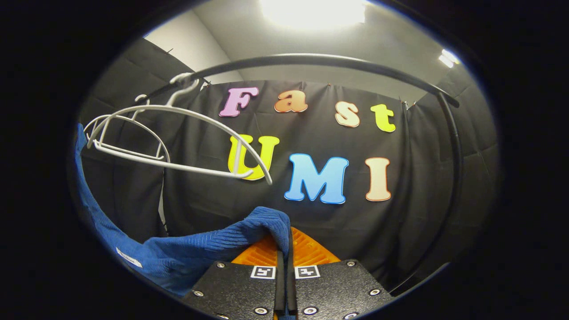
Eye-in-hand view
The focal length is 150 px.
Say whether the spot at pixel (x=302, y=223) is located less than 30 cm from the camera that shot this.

no

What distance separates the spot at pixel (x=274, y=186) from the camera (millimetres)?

770 mm

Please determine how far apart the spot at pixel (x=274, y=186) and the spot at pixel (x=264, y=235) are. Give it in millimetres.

665 mm

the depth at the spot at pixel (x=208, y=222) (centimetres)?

69.9 cm

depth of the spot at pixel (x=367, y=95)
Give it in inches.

34.6 in

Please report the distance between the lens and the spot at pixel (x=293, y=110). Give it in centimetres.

89.5 cm

